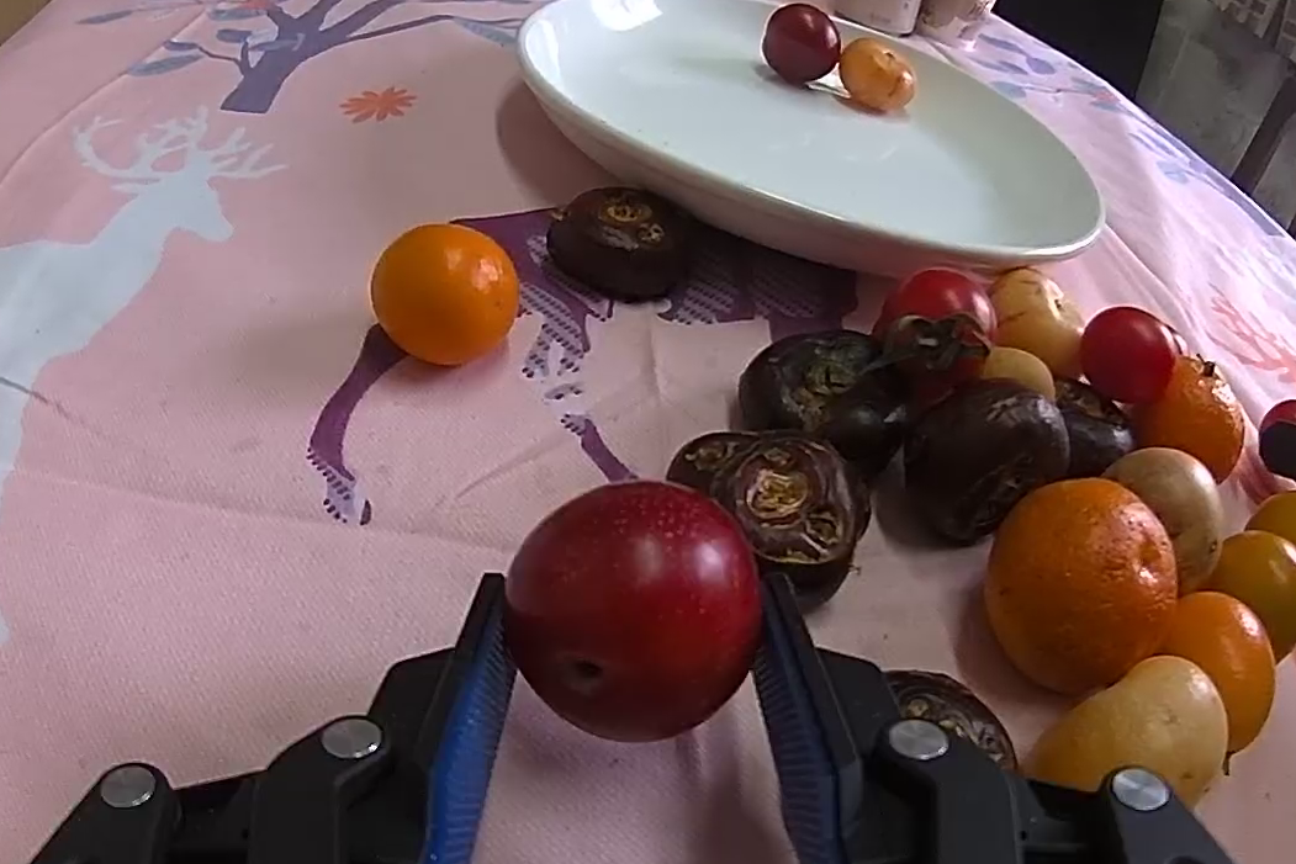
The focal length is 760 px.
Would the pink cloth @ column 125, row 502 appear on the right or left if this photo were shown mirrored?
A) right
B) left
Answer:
A
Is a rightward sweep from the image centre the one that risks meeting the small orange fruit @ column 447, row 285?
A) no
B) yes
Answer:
A
